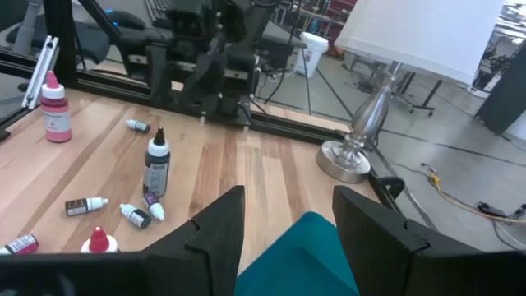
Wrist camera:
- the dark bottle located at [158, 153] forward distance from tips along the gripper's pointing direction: 25.0 centimeters
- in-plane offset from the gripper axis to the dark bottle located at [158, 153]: 15.8 centimeters to the left and 8.0 centimeters down
